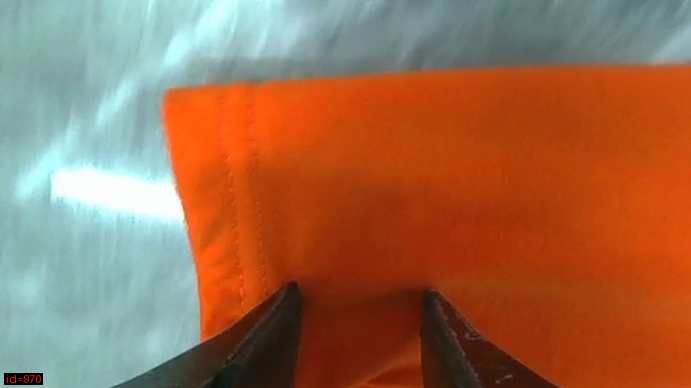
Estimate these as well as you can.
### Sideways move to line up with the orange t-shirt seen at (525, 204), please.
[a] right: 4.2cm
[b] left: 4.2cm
[a]

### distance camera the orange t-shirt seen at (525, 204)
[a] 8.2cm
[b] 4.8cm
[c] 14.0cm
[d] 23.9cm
[c]

